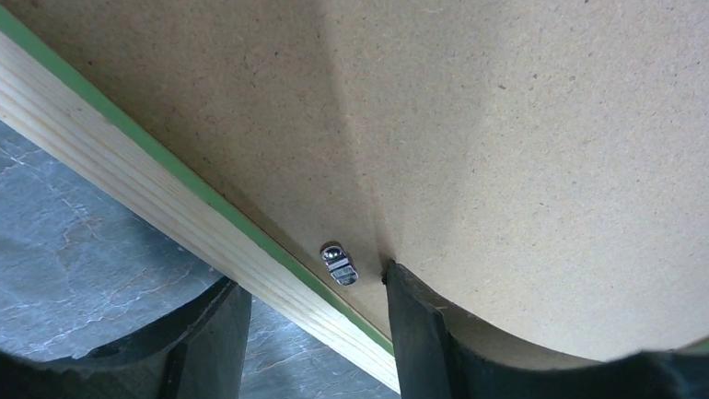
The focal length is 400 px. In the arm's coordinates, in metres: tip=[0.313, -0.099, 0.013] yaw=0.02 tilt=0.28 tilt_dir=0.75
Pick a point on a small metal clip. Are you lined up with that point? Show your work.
Small metal clip: pixel (336, 259)
Where the gripper would land: (317, 261)
Gap right in the picture ≈ 0.008 m
Gap up in the picture ≈ 0.000 m
Picture right, in the arm's axes = (cos(yaw), sin(yaw)) = (cos(0.02), sin(0.02)) = (1.000, 0.020)
Picture up, in the arm's axes = (-sin(yaw), cos(yaw)) = (-0.020, 1.000)
Move = gap right · picture right + gap up · picture up = 0.008 · (1.000, 0.020) + 0.000 · (-0.020, 1.000) = (0.008, 0.000) m
New position = tip + move = (0.313, -0.099) + (0.008, 0.000) = (0.321, -0.099) m
Length of the move = √(0.008² + 0.000²) = 0.008 m
Lined up (within 0.02 m)? 0.008 < 0.02, so yes
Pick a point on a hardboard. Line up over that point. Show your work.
Hardboard: pixel (466, 136)
Where the gripper would land: (317, 261)
Gap right in the picture ≈ 0.050 m
Gap up in the picture ≈ 0.049 m
Picture right, in the arm's axes = (cos(yaw), sin(yaw)) = (cos(0.02), sin(0.02)) = (1.000, 0.020)
Picture up, in the arm's axes = (-sin(yaw), cos(yaw)) = (-0.020, 1.000)
Move = gap right · picture right + gap up · picture up = 0.050 · (1.000, 0.020) + 0.049 · (-0.020, 1.000) = (0.049, 0.050) m
New position = tip + move = (0.313, -0.099) + (0.049, 0.050) = (0.362, -0.049) m
Length of the move = √(0.049² + 0.050²) = 0.070 m
Already lined up (within 0.02 m)? 0.070 ≥ 0.02, so no
